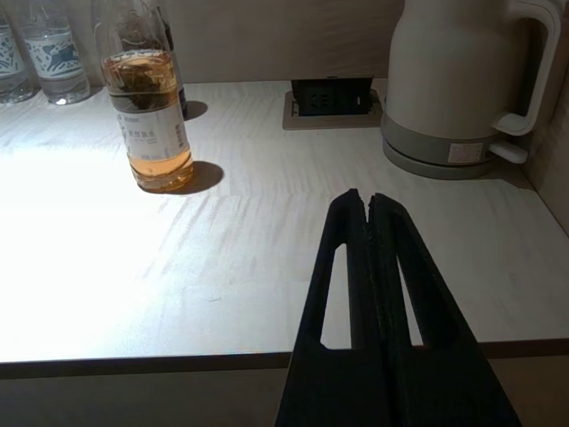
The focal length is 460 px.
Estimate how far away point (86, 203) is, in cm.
47.2
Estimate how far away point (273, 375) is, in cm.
33.3
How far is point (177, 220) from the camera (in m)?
0.45
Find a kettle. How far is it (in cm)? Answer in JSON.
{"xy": [460, 56], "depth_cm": 42.5}
